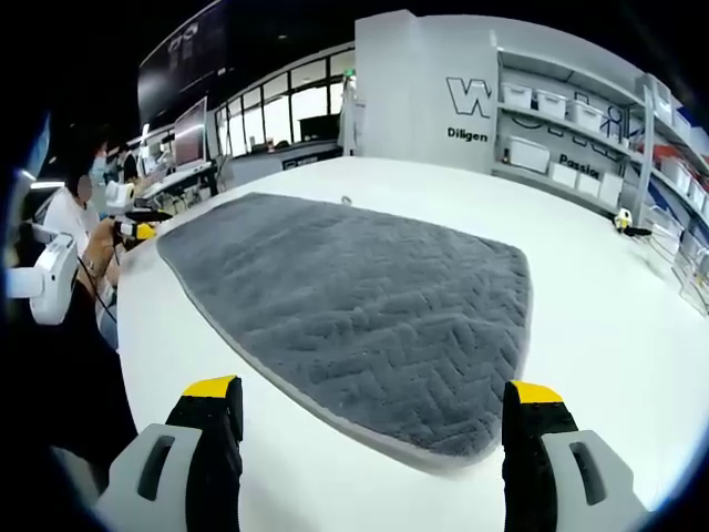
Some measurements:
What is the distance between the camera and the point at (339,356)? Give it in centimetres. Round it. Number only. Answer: 18
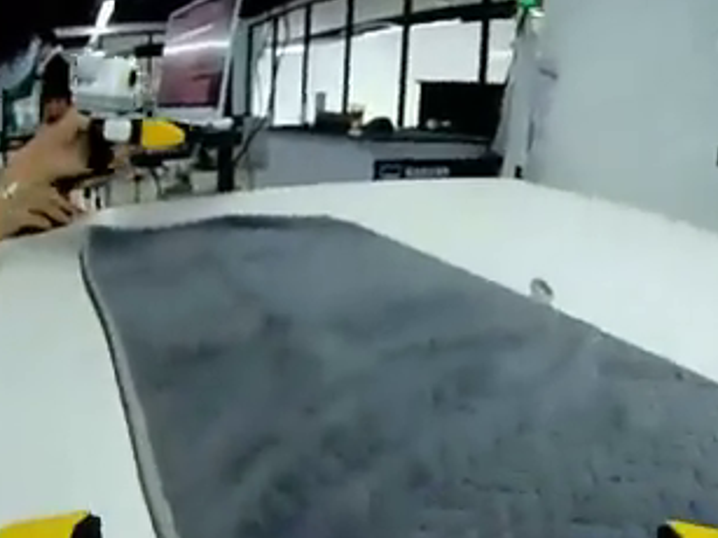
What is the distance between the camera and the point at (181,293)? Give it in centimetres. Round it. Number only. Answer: 40
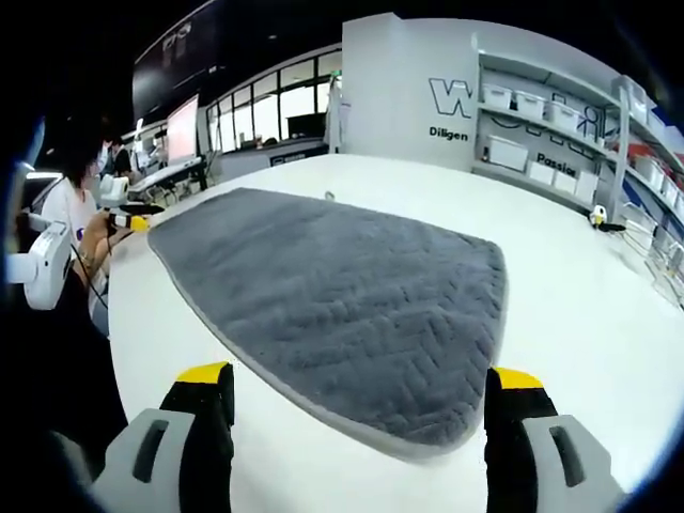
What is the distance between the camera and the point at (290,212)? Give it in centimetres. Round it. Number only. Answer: 42
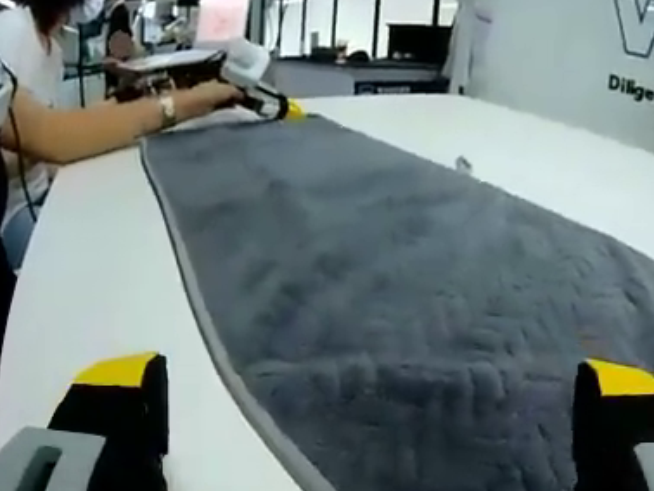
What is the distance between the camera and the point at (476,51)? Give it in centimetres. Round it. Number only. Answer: 238
